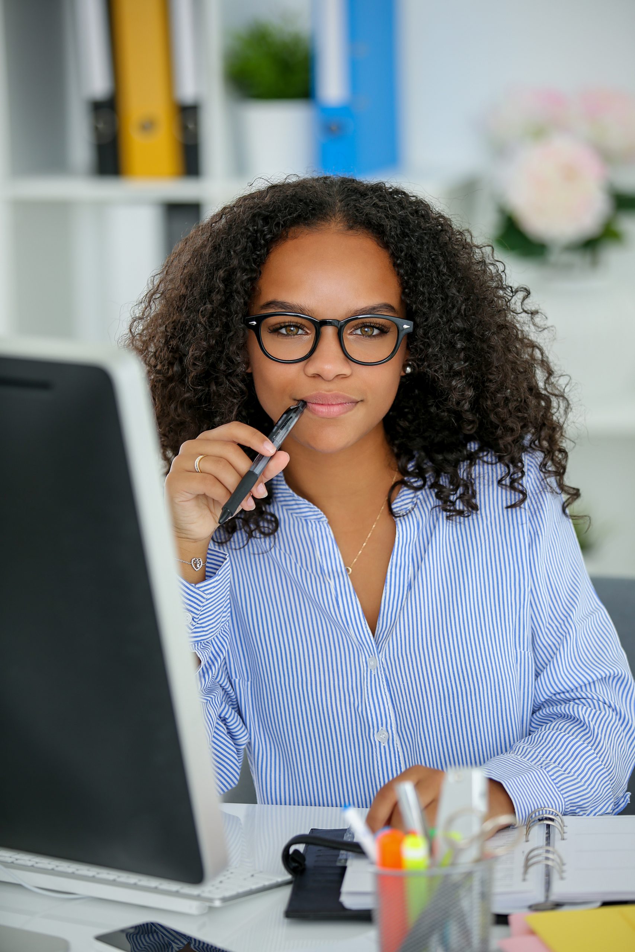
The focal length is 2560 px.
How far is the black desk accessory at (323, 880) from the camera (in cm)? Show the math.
Edge pixels: (328, 829), (328, 920)
Real size ≈ 6.5 cm
Size in the image = 920 - 829 = 91 px
Distance from the camera = focal length × real size / size in the image = 2560 × 6.5 / 91 = 182.9 cm
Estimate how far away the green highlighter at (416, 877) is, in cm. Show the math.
Edge pixels: (408, 832), (418, 916)
Real size ≈ 5.5 cm
Size in the image = √((418 - 408)² + (916 - 832)²) = 85 px
Distance from the camera = focal length × real size / size in the image = 2560 × 5.5 / 85 = 165.6 cm
